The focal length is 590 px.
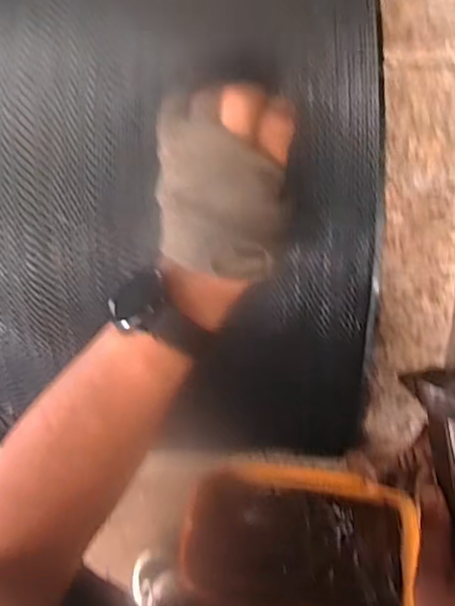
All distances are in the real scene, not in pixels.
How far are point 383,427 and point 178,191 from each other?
0.311 meters

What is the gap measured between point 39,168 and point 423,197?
0.295 meters

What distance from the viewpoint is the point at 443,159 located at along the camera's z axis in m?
0.431

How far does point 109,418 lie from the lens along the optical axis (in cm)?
37.7

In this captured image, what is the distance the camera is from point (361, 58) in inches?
17.20

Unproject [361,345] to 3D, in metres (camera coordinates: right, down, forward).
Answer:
(0.110, 0.035, 0.480)

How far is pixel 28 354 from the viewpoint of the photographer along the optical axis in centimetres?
50.7

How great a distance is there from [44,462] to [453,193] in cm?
34.0

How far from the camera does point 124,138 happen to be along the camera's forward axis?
447 millimetres

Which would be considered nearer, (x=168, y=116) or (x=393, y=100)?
(x=168, y=116)

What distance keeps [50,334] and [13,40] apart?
0.779 feet

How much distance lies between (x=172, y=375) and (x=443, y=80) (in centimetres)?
29.7

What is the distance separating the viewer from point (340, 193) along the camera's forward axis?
17.24 inches

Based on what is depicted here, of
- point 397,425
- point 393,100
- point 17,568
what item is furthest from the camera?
point 397,425

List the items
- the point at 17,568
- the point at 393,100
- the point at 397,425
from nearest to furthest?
the point at 17,568, the point at 393,100, the point at 397,425

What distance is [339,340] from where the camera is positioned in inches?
18.92

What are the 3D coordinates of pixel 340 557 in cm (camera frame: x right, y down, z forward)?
(10.6, 23.9, 56.2)

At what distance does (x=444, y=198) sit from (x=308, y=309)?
13.4cm

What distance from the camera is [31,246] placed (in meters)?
0.464

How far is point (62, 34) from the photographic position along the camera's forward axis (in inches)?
17.77

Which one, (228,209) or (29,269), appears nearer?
(228,209)

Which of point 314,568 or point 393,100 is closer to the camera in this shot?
point 393,100

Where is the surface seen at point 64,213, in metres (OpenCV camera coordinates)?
(-0.127, -0.071, 0.456)
